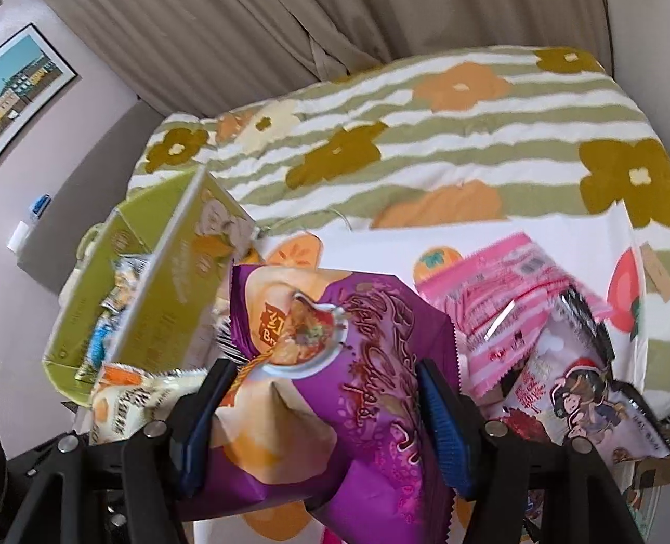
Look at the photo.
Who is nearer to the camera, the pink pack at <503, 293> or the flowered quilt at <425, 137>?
pink pack
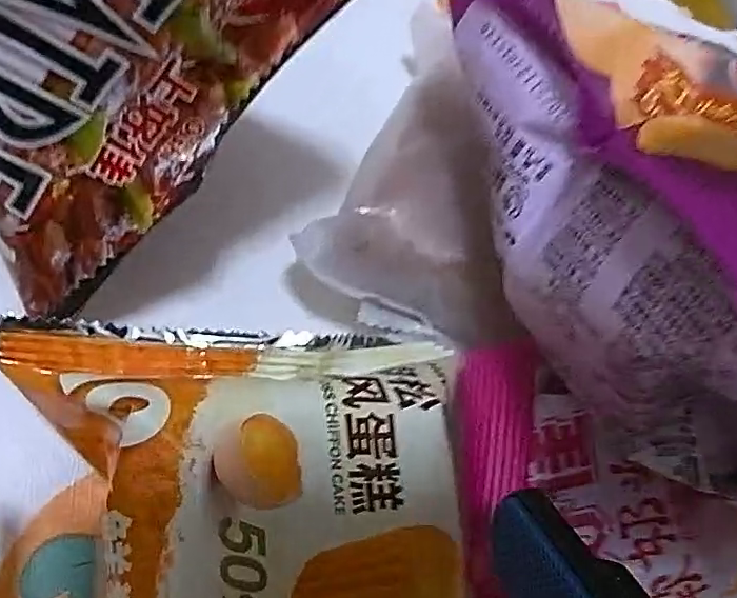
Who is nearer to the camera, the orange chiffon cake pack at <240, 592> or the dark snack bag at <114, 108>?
orange chiffon cake pack
